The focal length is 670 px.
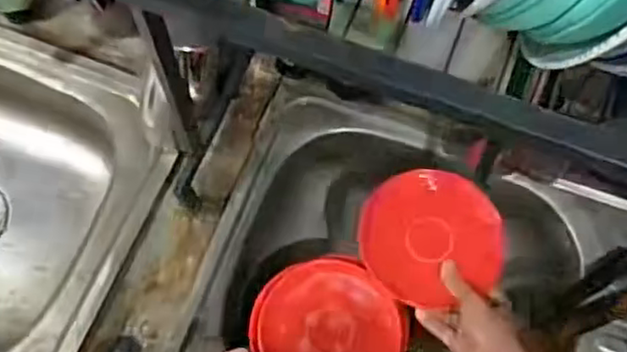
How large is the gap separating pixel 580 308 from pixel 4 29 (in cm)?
79.1

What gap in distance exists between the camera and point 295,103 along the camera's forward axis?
83.1cm

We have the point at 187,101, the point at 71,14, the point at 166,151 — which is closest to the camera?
the point at 187,101

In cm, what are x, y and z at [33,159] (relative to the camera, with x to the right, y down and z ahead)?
(-41.5, -2.5, 98.5)

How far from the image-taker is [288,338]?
75.0 cm

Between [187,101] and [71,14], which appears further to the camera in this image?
[71,14]

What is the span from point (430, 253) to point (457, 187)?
0.267ft

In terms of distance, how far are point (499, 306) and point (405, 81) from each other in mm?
289

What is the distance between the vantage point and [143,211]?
78.7cm

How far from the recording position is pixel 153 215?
0.787 metres

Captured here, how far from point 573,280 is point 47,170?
74.2 cm

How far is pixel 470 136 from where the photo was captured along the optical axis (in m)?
0.805

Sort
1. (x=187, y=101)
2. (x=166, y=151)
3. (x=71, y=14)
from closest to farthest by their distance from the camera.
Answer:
(x=187, y=101) < (x=166, y=151) < (x=71, y=14)

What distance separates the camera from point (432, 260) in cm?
75.4

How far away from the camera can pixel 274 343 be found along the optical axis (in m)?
0.745

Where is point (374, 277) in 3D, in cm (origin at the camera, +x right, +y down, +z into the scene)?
(7.1, 11.6, 77.5)

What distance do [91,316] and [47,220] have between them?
29.9 cm

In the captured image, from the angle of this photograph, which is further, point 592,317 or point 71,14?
point 71,14

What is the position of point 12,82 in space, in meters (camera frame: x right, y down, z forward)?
(-0.458, -0.142, 1.005)

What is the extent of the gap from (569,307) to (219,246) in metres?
0.395

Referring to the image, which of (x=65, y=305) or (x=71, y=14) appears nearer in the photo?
(x=65, y=305)

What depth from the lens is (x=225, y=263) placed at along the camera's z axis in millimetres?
761

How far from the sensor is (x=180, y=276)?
2.511 ft
